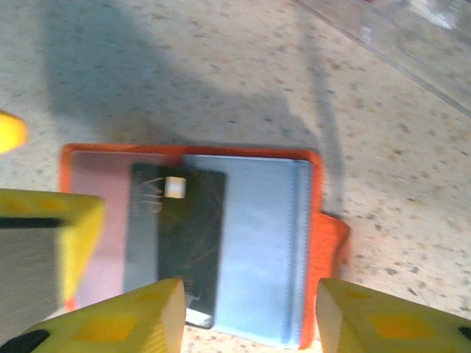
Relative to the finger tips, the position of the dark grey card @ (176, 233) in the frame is higher.
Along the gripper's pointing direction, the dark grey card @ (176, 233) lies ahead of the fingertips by 74 mm.
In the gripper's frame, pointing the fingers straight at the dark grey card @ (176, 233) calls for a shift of 38 mm to the left and 33 mm down.
